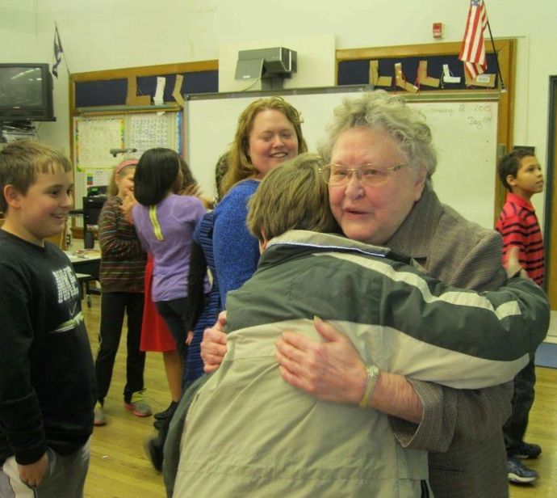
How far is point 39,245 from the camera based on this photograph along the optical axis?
6.04ft

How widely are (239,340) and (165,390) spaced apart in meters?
3.48

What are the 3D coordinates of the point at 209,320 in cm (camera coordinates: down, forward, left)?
(25, 228, 24)

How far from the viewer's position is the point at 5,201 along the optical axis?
1.86 metres

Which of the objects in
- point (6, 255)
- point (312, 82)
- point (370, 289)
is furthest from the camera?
point (312, 82)

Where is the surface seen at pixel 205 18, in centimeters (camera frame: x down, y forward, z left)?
(-244, 687, 78)

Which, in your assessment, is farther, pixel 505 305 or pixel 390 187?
pixel 390 187

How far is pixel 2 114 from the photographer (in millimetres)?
7539

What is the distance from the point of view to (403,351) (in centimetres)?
100

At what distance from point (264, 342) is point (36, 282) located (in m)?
0.92

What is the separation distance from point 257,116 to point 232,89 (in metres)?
4.69

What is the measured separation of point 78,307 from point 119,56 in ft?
20.3

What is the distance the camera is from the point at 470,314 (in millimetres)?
982

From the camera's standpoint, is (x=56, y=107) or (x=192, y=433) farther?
(x=56, y=107)

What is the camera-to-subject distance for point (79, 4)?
7684mm

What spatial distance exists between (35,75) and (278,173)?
7.14 metres

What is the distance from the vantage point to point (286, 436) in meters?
1.00

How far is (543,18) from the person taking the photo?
534cm

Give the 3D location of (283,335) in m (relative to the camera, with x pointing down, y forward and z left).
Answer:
(0.14, 1.04, -0.01)

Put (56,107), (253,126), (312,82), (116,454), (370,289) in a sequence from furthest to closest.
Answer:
(56,107) > (312,82) > (116,454) > (253,126) > (370,289)

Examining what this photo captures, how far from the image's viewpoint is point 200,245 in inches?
97.3

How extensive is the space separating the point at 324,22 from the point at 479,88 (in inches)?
66.0

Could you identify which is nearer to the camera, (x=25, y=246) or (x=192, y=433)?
(x=192, y=433)
